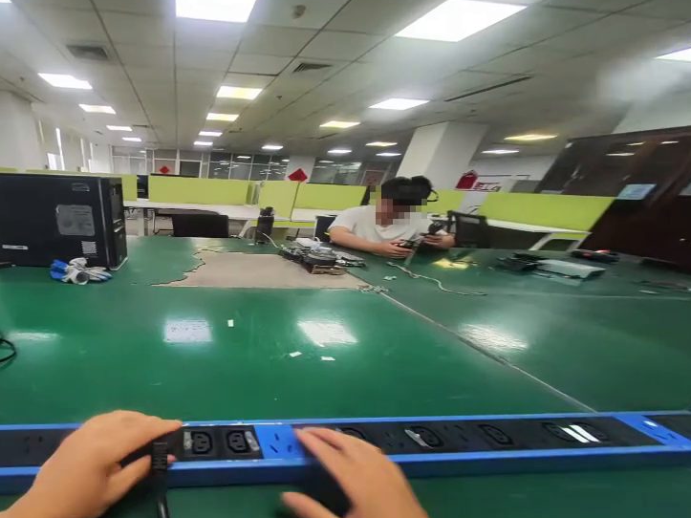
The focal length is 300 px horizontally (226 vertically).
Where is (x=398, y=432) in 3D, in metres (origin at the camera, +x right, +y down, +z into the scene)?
(0.061, 0.260, 0.378)

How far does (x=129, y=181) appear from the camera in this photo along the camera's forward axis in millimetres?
3170

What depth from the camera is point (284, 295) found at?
844 mm

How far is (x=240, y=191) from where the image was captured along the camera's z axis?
412.4 centimetres

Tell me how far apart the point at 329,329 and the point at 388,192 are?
140.3cm

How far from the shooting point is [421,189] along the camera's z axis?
1987 mm

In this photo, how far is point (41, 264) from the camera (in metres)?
0.682

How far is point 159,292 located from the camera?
67.9 centimetres

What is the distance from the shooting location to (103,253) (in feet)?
2.471

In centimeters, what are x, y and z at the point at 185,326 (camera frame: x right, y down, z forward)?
(-29.1, 17.4, 53.0)

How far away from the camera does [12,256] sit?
25.32 inches

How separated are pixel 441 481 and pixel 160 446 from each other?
0.298 meters

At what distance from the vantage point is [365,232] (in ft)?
6.693

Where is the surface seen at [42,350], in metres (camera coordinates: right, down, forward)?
(-0.462, 0.192, 0.322)
